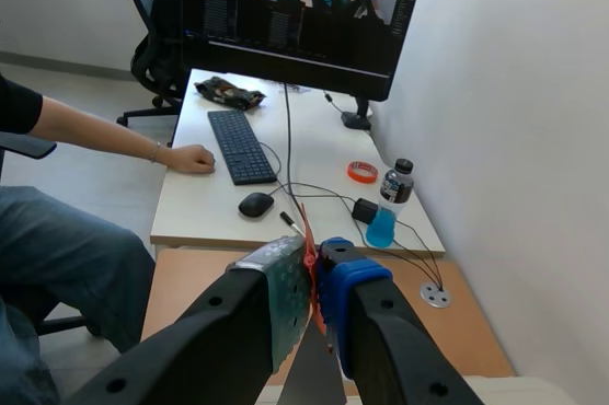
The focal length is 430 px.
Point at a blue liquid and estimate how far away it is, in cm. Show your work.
Pixel: (382, 229)
Endpoints: (376, 247), (388, 210)
Size in pixels = √((388 − 376)² + (247 − 210)²) = 39 px
Physical size ≈ 9.4 cm
Distance = focal length × physical size / size in pixels = 430 × 9.4 / 39 = 103.6 cm
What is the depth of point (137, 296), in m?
1.20
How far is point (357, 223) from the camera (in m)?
1.09
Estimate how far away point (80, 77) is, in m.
2.88
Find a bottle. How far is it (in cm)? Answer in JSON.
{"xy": [397, 186], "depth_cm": 93.7}
